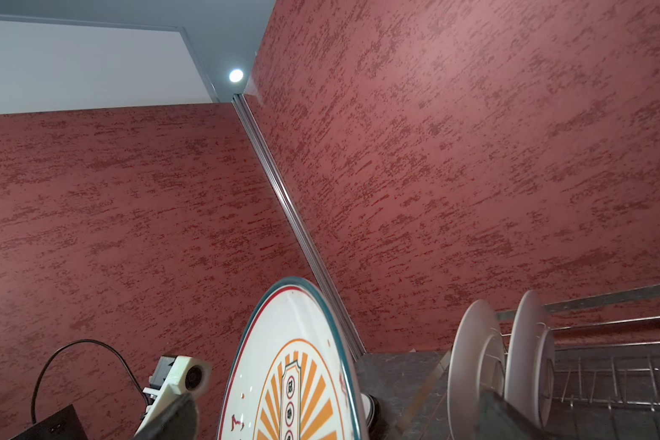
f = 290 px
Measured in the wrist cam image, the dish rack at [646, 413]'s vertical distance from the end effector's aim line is 220 millimeters down.
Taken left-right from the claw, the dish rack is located 363 millimeters right.
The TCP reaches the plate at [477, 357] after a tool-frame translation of 175 millimeters right, 174 millimeters down and 184 millimeters forward.
